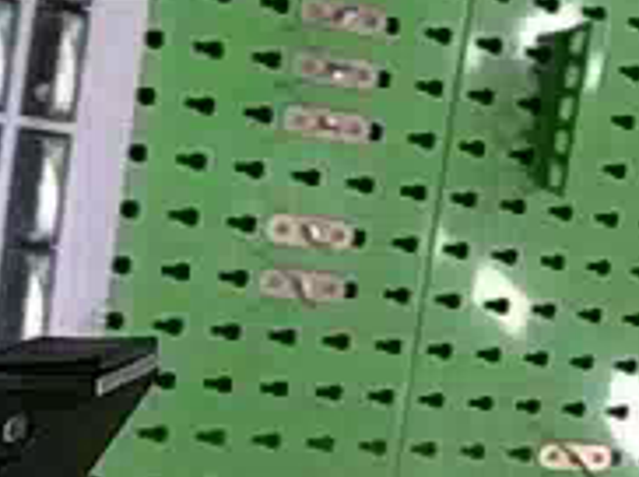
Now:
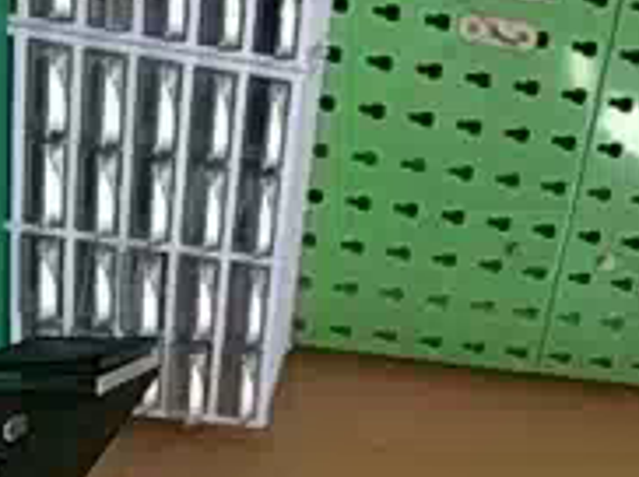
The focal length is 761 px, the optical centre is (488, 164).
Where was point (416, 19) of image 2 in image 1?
[209, 277]
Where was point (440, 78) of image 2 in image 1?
[239, 339]
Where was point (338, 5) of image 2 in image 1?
[120, 267]
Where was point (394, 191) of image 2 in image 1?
[189, 469]
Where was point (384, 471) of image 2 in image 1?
out of view
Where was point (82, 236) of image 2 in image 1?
out of view
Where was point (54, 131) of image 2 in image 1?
out of view
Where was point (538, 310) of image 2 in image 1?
out of view
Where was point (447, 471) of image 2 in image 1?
out of view
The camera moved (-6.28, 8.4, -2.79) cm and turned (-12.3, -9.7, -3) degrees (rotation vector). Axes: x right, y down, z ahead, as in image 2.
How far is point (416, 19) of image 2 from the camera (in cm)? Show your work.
In image 1: (209, 277)
Lens distortion: small
Corrected for the turn = (209, 277) rotated by (12.3, 9.7, 3) degrees = (349, 100)
Disparity in y = 100 − 19 = 81 px
Pixels from centre = 100 − 164 = -64 px
Depth = (focal length × move down − pixels from centre × move ahead) / disparity = (761 × 8.4 − (-64) × (-2.79)) / 81 = (6392.4 − 178.56) / 81 = 6213.84 / 81 = 76.7 cm
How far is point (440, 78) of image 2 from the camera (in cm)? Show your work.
In image 1: (239, 339)
Lens distortion: small
Corrected for the turn = (239, 339) rotated by (12.3, 9.7, 3) degrees = (376, 160)
Disparity in y = 160 − 78 = 82 px
Pixels from centre = 160 − 164 = -4 px
Depth = (focal length × move down − pixels from centre × move ahead) / disparity = (761 × 8.4 − (-4) × (-2.79)) / 82 = (6392.4 − 11.16) / 82 = 6381.24 / 82 = 77.8 cm
